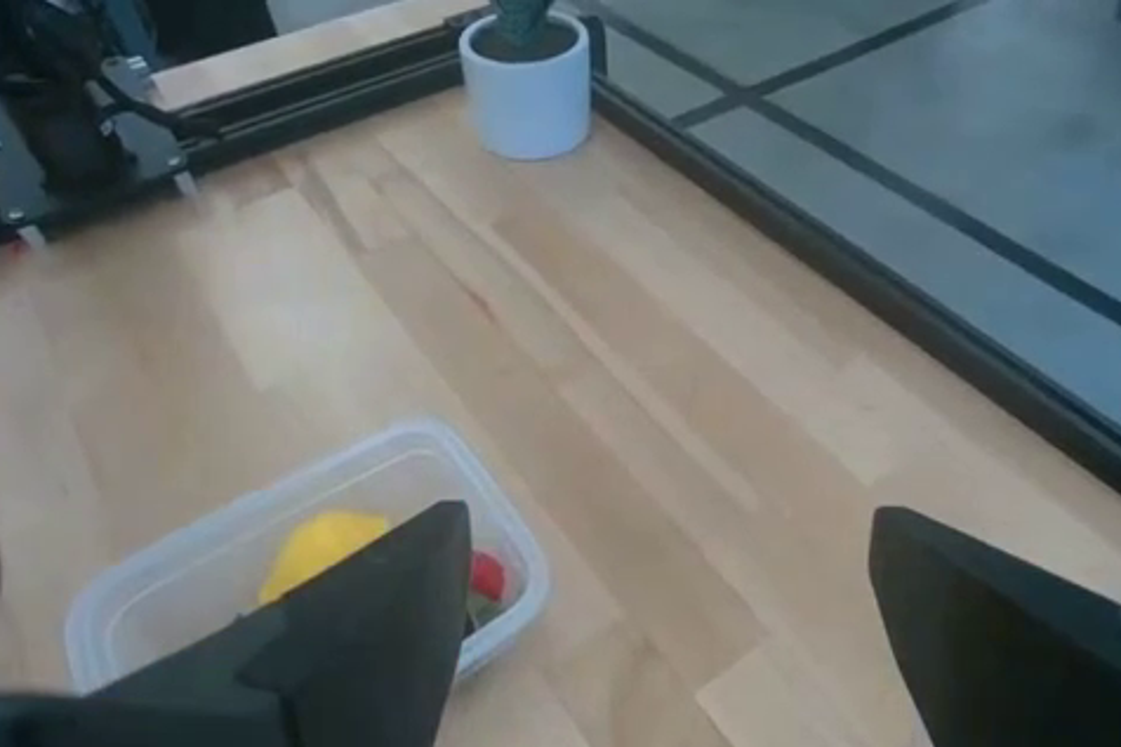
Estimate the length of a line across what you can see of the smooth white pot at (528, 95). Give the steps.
Actual span ~ 9.3 cm
Edges: (467, 91), (589, 83)
Span in the image = sqrt((589 - 467)**2 + (91 - 83)**2) = 122 px
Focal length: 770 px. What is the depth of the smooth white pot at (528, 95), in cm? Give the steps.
Distance from the camera = focal length * actual span / span in the image = 770 * 9.3 / 122 = 58.7 cm
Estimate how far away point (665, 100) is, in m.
2.391
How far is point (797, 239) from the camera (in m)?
0.510
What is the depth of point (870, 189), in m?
2.068
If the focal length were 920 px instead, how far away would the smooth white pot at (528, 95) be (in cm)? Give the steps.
Distance from the camera = focal length * actual span / span in the image = 920 * 9.3 / 122 = 70.1 cm
